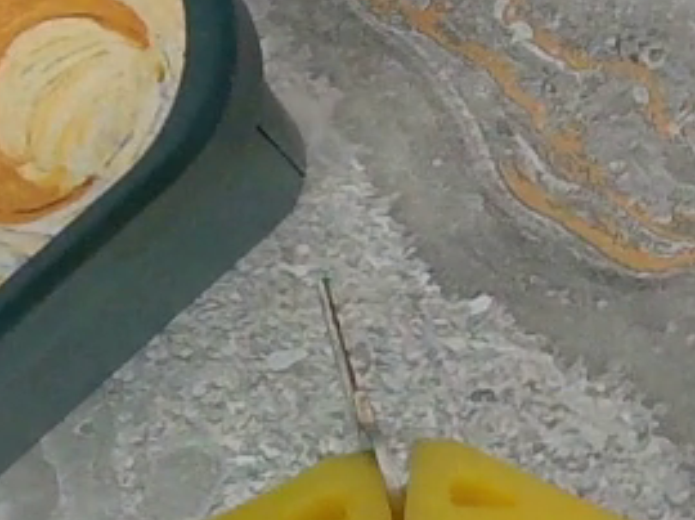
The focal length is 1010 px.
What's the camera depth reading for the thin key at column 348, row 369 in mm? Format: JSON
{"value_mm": 150}

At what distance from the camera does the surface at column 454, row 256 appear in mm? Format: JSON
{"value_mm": 149}

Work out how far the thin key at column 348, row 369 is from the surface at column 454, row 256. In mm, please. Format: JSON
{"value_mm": 23}

